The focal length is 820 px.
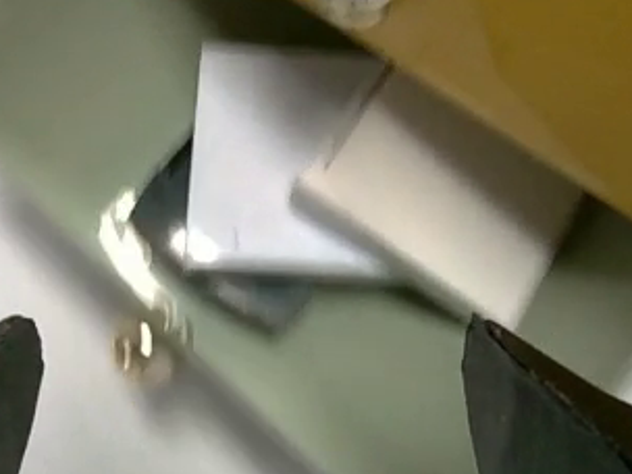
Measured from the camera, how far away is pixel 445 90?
0.703ft

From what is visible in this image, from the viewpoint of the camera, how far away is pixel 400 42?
0.692 feet

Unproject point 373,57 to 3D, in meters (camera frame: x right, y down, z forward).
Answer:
(0.018, -0.058, 0.266)

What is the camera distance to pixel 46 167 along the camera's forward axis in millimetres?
270

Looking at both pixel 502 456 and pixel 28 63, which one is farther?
pixel 28 63

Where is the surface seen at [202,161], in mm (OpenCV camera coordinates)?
(-36, -24, 258)

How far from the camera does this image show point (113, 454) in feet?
0.924

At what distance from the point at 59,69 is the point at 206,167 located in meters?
0.061

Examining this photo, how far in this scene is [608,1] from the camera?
154mm

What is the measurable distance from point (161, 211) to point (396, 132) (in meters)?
0.083

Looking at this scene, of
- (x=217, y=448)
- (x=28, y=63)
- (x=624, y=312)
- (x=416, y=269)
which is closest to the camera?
(x=624, y=312)

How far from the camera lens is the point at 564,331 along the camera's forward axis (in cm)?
22.2

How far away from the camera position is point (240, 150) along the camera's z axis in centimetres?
25.9

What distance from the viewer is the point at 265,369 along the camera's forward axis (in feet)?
0.952

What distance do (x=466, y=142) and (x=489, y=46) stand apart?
6.3cm

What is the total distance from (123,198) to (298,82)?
75 mm

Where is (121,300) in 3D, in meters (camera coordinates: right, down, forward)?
(-0.073, 0.024, 0.302)

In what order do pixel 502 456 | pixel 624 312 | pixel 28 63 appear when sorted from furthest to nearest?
1. pixel 28 63
2. pixel 624 312
3. pixel 502 456

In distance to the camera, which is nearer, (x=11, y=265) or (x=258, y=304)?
(x=258, y=304)

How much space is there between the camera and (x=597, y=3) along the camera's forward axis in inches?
6.13

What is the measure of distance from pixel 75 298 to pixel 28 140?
67 millimetres

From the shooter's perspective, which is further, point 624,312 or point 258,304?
point 258,304
